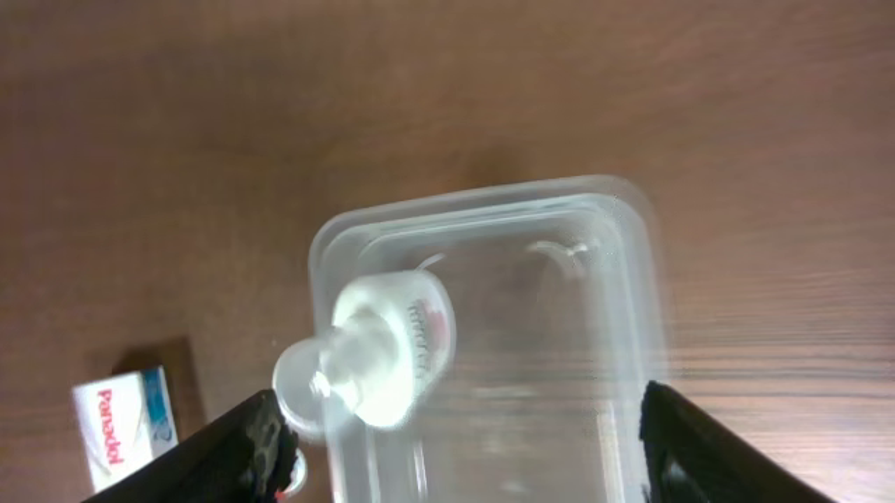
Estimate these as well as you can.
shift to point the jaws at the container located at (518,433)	Right by 4.4 centimeters; down by 14.3 centimeters
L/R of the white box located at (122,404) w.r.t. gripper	Left
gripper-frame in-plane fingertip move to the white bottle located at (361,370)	Left by 2.8 centimeters; down by 3.1 centimeters
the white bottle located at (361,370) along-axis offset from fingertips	5.3 centimeters
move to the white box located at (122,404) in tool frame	Left by 20.9 centimeters; down by 14.0 centimeters; forward by 14.9 centimeters
